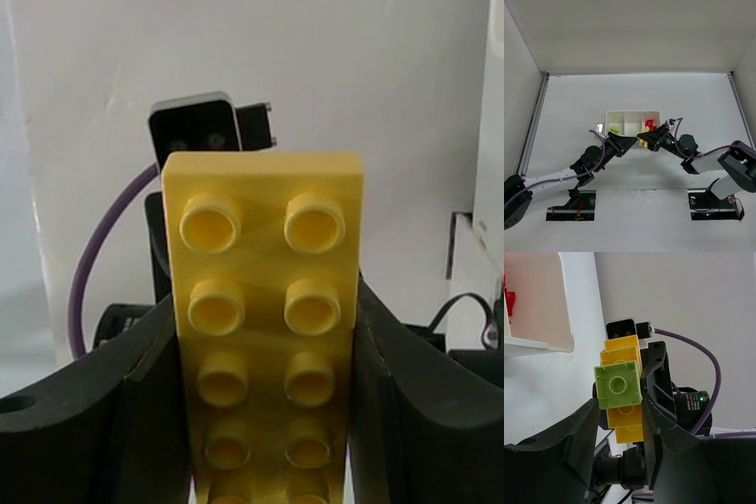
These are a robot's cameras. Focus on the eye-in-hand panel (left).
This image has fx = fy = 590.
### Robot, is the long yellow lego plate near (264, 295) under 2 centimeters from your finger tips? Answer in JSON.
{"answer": false}

